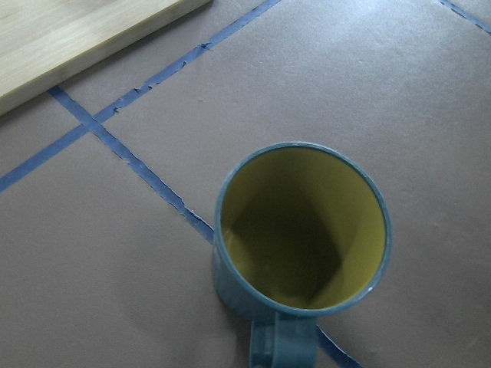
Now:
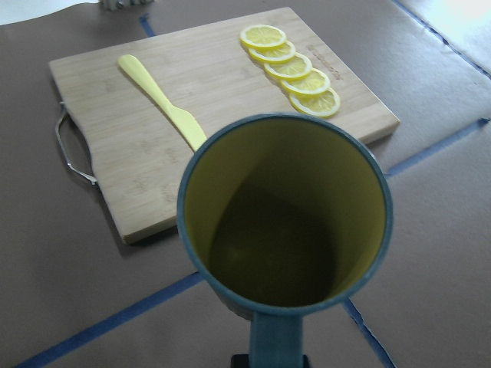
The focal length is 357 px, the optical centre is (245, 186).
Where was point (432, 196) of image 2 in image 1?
[260, 57]
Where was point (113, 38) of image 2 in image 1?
out of view
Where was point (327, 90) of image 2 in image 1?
out of view
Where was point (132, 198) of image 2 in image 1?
out of view
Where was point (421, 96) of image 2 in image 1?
out of view
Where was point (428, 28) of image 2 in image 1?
out of view
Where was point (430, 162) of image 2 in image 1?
[256, 23]
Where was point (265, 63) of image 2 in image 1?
out of view
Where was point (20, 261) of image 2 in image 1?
out of view
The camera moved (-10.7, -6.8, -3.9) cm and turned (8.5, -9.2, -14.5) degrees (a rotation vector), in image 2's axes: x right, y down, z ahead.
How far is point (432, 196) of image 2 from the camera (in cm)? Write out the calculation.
Same point in image 1: (260, 57)
Lens distortion: small
Corrected for the turn = (260, 57) rotated by (-8.5, 9.2, 14.5) degrees = (341, 126)
Disparity in x = 341 - 432 = -91 px
Pixels from centre = 341 - 245 = 96 px
Depth = (focal length * move right - pixels from centre * move ahead) / disparity = (357 * (-10.7) - 96 * (-3.9)) / (-91) = (-3819.9 - (-374.4)) / (-91) = -3445.5 / (-91) = 37.9 cm
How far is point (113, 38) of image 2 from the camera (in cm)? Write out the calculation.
Same point in image 1: out of view, so can't triangulate
Depth by eye ~ 45.2 cm
